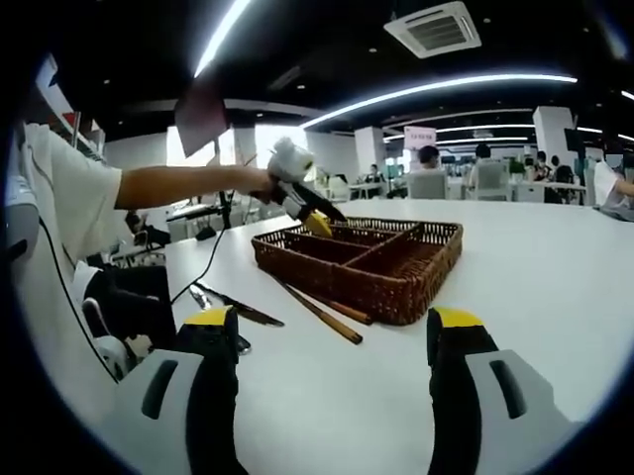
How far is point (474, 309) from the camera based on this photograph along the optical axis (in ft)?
0.577

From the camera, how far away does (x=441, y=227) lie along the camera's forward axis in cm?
36.4

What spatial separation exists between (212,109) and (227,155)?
12.989 ft

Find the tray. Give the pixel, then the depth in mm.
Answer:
(396, 282), 183 mm

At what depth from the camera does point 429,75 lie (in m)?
2.720

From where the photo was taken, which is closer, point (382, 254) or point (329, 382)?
point (329, 382)

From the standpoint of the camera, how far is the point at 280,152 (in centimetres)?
35.7

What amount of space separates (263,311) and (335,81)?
4.250 metres

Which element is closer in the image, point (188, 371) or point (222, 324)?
point (188, 371)

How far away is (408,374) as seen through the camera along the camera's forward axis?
0.398 ft

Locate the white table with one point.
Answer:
(535,257)

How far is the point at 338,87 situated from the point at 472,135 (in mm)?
3430

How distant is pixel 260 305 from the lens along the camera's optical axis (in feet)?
0.827

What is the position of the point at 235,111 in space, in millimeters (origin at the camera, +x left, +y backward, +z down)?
(2216, -4147, -2580)

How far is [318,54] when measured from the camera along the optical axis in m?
2.469

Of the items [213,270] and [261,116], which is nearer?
[213,270]

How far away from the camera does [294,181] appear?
1.267 feet

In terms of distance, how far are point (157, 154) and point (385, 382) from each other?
16.436 feet

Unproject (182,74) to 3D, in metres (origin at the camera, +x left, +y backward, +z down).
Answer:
(2.221, -2.010, -2.213)
